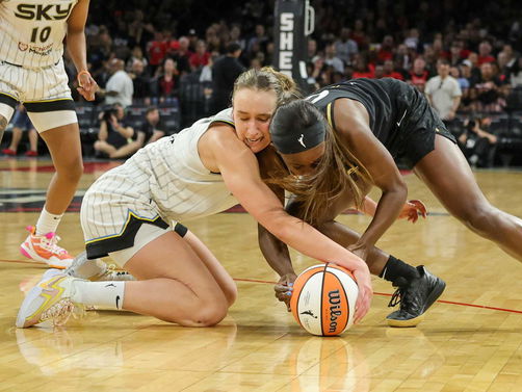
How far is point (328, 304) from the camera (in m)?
3.910
